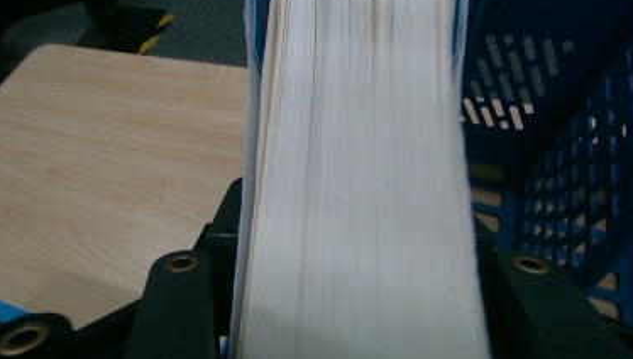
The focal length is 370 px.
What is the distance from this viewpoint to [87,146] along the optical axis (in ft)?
1.31

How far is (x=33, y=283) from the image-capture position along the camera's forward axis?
323 mm

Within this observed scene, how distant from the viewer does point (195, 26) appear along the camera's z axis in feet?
4.72

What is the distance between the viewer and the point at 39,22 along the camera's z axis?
1.54 meters

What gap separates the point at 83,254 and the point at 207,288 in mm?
339

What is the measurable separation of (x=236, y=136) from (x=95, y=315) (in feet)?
0.68

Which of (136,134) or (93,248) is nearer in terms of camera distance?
(93,248)

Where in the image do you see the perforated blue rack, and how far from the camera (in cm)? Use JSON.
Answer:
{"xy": [552, 144], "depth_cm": 26.5}

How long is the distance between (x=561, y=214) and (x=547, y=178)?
0.04 metres

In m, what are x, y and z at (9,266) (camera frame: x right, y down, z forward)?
(-0.292, 0.083, 0.334)

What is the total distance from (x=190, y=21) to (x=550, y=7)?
151.1 centimetres

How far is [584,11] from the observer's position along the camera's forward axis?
7.93 inches

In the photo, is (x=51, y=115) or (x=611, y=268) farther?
(x=51, y=115)

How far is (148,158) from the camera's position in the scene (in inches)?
15.05

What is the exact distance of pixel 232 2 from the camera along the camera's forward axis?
58.37 inches

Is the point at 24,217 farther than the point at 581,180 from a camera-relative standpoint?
Yes

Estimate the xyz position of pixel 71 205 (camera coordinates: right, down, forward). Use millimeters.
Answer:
(-249, 27, 362)

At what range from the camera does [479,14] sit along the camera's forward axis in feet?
0.71

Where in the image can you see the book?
[357, 144]
